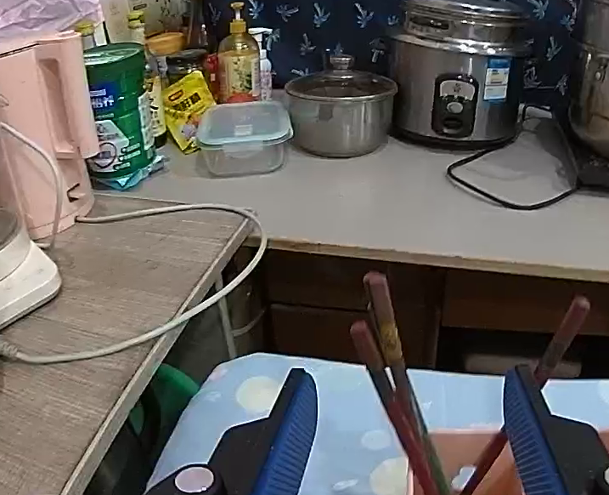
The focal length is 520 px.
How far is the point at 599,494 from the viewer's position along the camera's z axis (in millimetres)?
64

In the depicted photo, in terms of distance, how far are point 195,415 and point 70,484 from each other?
0.156m

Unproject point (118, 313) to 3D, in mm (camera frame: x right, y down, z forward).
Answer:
(-187, 64, 495)

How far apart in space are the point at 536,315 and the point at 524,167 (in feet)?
0.819

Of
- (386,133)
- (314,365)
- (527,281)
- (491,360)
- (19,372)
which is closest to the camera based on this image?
(19,372)

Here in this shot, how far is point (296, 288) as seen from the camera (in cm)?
82.9

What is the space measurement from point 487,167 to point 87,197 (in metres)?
0.615

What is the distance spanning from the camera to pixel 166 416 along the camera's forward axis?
690 mm

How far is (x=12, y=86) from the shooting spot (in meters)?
0.525

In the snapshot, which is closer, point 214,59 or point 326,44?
point 214,59

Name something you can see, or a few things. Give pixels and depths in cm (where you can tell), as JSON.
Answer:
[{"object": "small lidded pot", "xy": [339, 110], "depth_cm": 81.1}, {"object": "grey counter", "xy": [491, 234], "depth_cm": 63.7}, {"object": "wood-grain bench", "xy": [109, 303], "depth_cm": 51.0}, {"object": "clear food box", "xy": [242, 137]}, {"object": "green tin", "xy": [121, 114], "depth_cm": 73.2}, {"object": "pink kettle", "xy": [44, 133]}]

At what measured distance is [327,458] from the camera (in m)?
0.415

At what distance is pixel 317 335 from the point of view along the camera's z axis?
87.2cm

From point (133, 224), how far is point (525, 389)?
61.0 cm

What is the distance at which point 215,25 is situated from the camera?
39.28 inches

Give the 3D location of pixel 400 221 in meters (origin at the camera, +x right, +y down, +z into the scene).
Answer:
(0.125, -0.034, 0.672)

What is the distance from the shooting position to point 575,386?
44.7 centimetres

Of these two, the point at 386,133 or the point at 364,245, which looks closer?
the point at 364,245
